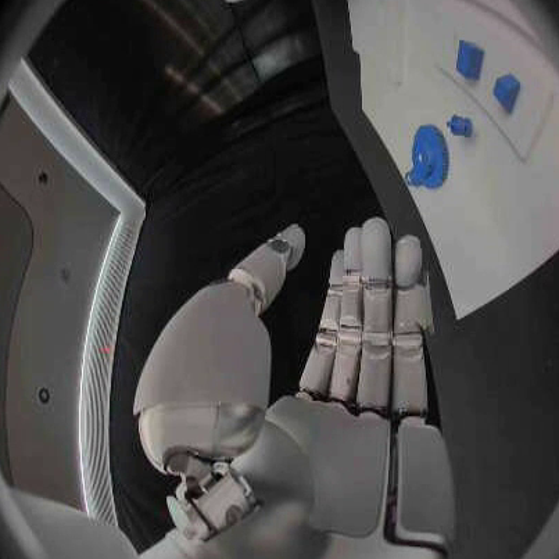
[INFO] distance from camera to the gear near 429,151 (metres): 0.136
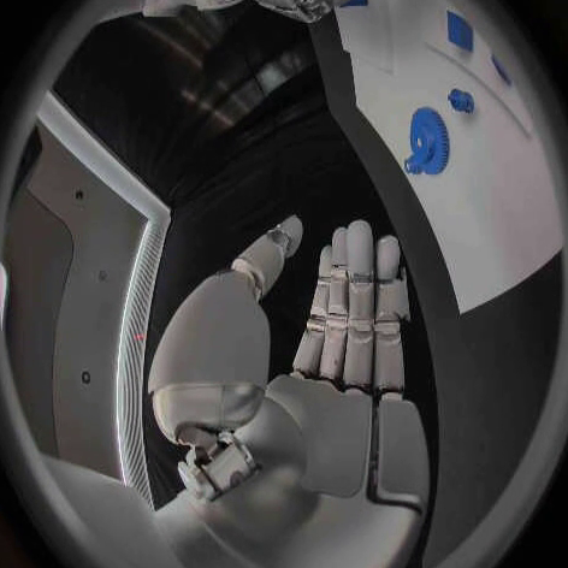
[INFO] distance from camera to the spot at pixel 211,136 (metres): 1.055
